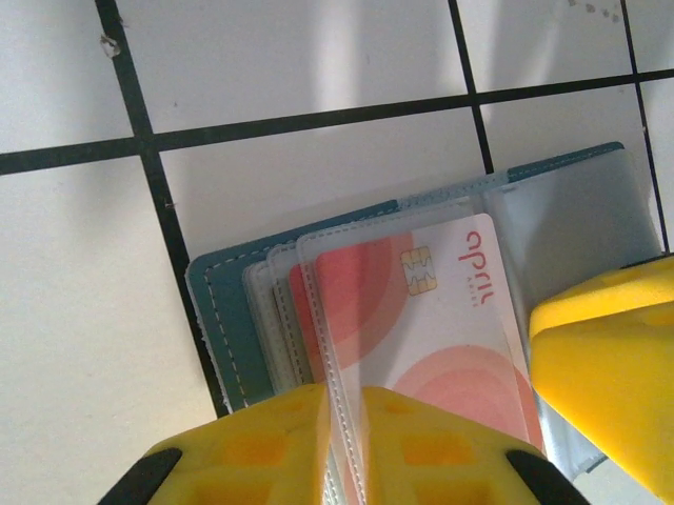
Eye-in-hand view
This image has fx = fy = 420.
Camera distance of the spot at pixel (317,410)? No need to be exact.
Maybe 8 centimetres.
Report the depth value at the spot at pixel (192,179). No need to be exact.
About 9 centimetres.
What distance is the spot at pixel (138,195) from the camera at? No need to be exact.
It's about 9 centimetres away.
